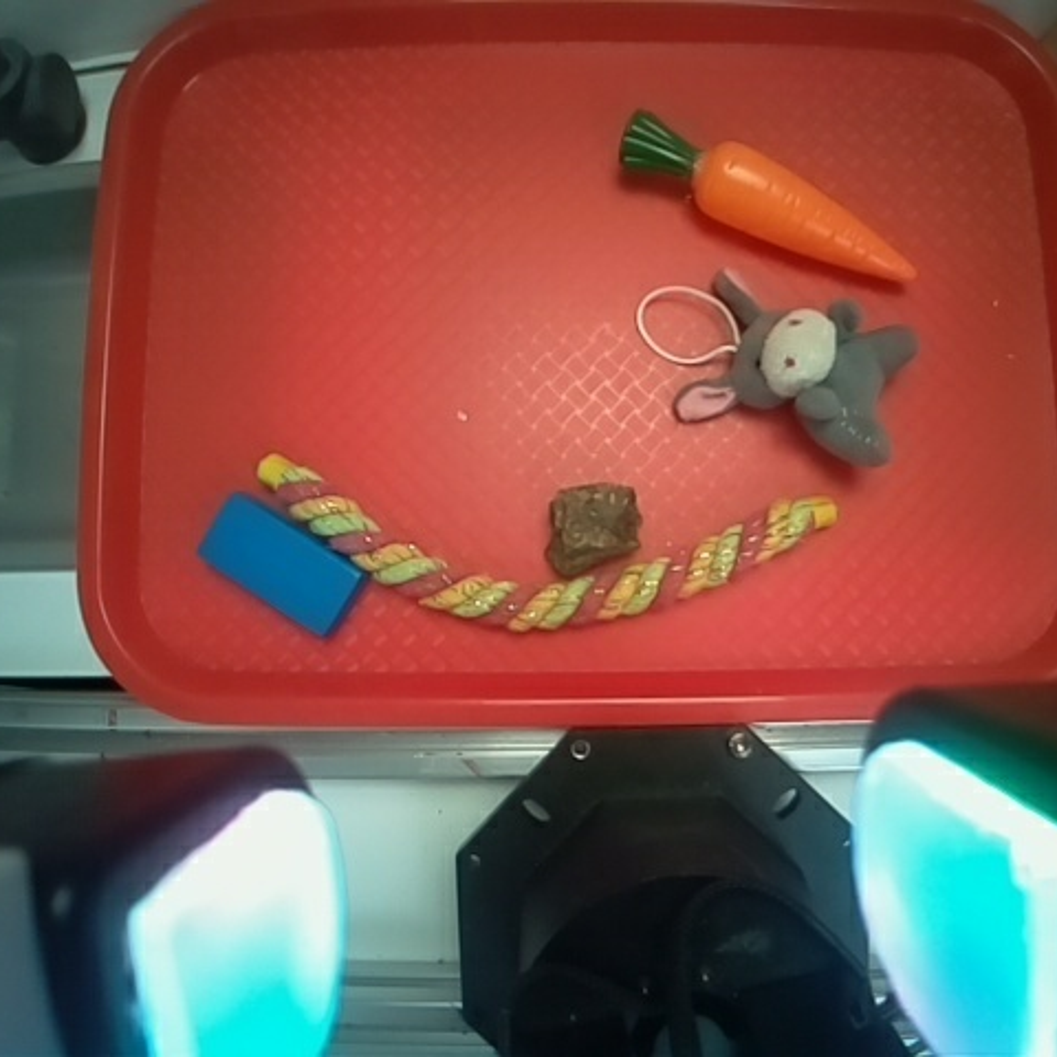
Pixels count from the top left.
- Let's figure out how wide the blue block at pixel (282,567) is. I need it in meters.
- around 0.031 meters
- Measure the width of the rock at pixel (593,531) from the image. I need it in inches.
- around 1.3 inches
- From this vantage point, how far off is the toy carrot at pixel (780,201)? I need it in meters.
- around 0.274 meters
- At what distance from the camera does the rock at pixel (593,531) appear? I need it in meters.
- around 0.266 meters
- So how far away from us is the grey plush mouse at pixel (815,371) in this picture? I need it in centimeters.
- around 25.8 centimeters
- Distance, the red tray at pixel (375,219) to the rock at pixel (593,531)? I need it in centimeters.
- around 15.9 centimeters
